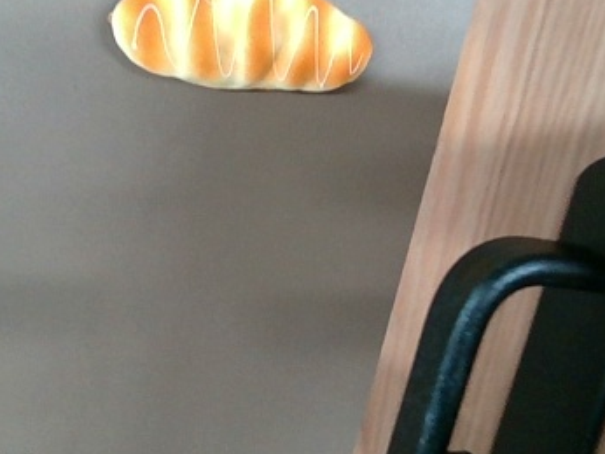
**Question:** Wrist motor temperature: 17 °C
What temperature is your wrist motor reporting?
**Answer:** 17 °C

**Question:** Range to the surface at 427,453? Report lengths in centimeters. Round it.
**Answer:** 14 centimetres

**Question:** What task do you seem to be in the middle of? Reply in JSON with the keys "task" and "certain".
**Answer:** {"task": "possibly picking up or placing a bread-like item on a grey surface", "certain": false}

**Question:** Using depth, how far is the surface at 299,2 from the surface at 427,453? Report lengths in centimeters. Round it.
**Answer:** 26 centimetres

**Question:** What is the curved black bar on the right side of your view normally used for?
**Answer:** Gripping to pull or lift something

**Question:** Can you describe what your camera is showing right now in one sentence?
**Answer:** A golden-brown bread-like item with white zigzag lines lies on a plain grey surface, with a wood-grain panel and a black bar handle on the right.

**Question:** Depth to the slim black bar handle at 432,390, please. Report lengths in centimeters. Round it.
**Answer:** 14 centimetres

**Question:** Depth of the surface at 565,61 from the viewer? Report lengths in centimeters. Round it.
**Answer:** 17 centimetres

